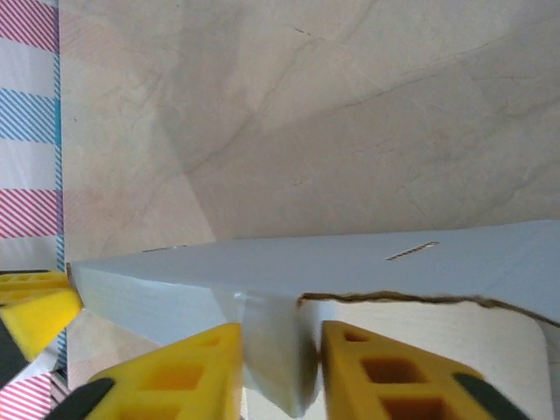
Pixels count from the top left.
What's the range from the camera to the paper box near <129, 286>?
(A) 71.7 cm
(B) 33.9 cm
(C) 7.5 cm
(D) 16.0 cm
Answer: D
What direction, left or right, puts the gripper in line with the paper box near <129, 286>?
(A) right
(B) left
Answer: B
